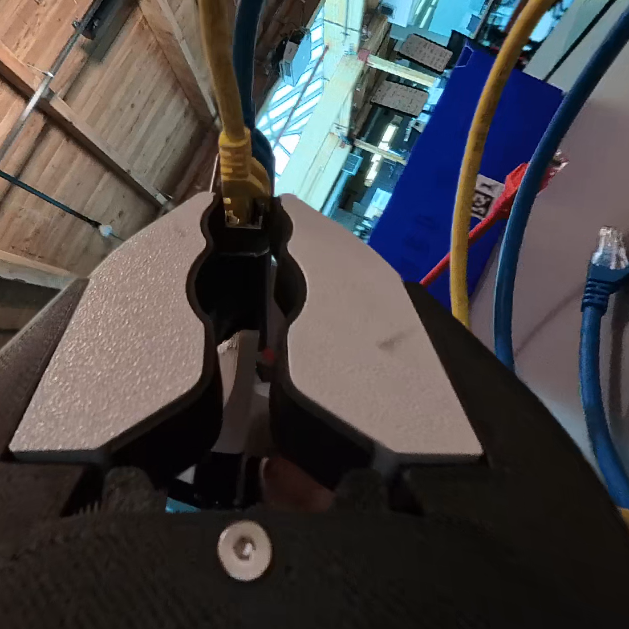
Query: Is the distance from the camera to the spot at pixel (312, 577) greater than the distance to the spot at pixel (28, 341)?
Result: nope
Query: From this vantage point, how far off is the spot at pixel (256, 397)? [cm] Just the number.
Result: 17.7
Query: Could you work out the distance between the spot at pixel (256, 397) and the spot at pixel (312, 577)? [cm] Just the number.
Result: 12.4
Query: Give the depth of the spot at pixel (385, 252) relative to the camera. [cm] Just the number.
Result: 43.7
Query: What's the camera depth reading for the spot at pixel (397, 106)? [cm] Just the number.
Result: 286.6
